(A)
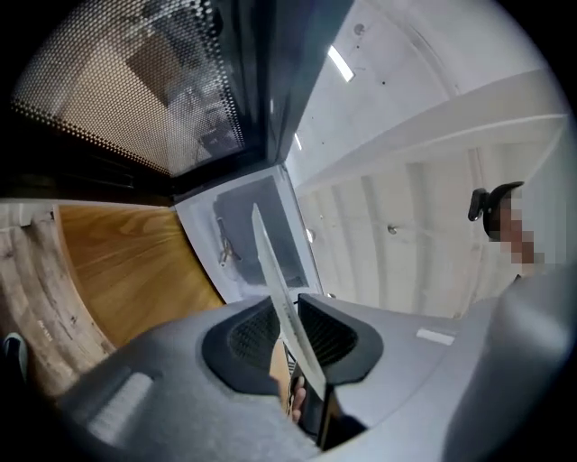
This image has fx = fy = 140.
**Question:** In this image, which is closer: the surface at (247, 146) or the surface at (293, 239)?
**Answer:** surface at (247, 146)

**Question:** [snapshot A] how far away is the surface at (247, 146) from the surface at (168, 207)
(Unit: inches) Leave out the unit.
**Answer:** 8

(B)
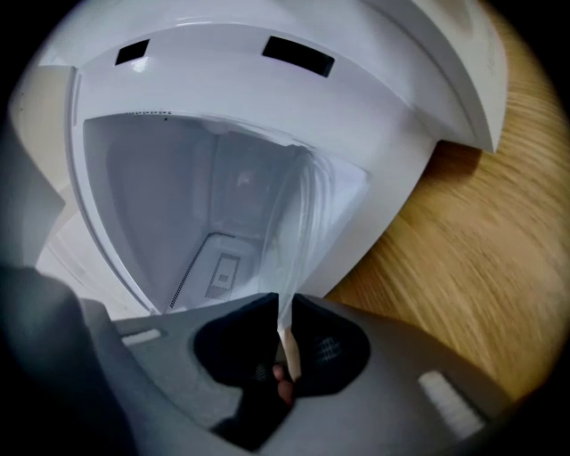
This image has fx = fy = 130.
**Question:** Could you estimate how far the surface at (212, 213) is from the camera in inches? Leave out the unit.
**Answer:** 14

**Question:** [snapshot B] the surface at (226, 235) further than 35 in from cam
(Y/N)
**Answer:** N.

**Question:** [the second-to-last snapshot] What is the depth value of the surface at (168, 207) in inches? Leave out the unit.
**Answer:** 8

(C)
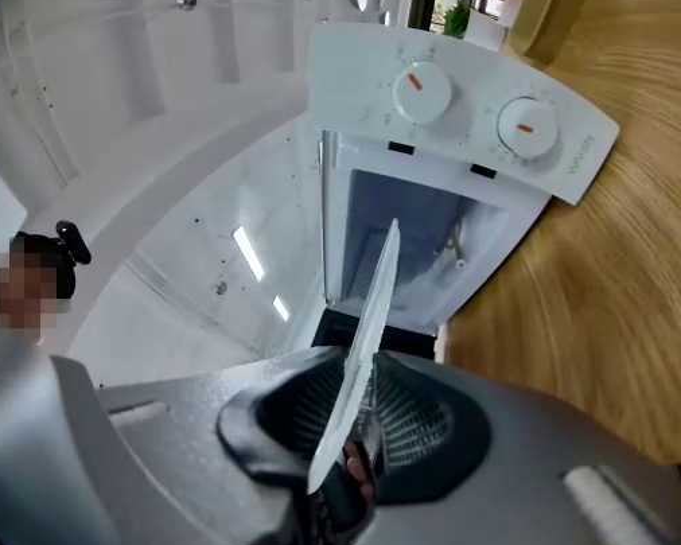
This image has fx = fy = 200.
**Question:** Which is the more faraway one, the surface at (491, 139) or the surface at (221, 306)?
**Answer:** surface at (221, 306)

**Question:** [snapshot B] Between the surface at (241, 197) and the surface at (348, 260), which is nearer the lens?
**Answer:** surface at (348, 260)

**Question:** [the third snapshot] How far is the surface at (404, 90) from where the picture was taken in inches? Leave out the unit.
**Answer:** 4

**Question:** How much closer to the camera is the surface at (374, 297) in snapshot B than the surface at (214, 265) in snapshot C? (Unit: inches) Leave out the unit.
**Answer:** 128

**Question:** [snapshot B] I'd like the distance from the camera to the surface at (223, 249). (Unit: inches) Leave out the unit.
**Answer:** 14

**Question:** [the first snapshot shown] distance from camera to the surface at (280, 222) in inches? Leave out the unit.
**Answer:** 11

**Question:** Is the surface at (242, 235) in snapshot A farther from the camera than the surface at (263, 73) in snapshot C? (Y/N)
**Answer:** N.

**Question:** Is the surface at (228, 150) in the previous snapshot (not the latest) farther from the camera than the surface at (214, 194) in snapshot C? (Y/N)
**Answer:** N.

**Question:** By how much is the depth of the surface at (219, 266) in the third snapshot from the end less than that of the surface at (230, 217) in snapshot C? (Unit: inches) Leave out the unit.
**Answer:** 122

